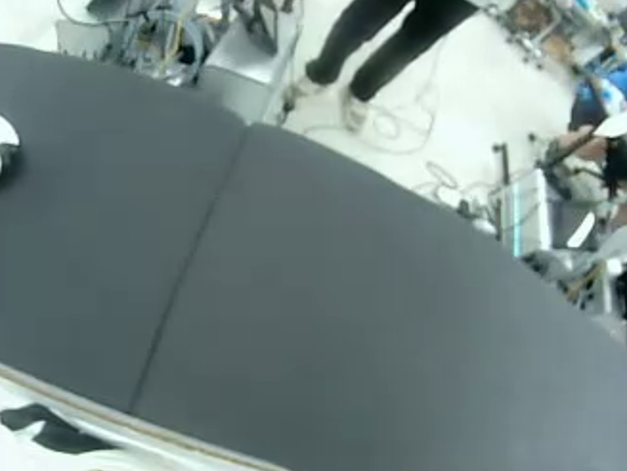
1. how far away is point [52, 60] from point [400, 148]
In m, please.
~1.481 m.
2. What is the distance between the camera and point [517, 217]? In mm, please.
~1612 mm.
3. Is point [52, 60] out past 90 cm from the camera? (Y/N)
N.
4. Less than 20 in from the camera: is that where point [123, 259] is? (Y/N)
Y.
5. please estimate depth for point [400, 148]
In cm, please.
~172.1 cm.
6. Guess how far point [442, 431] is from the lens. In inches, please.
~16.7 in.
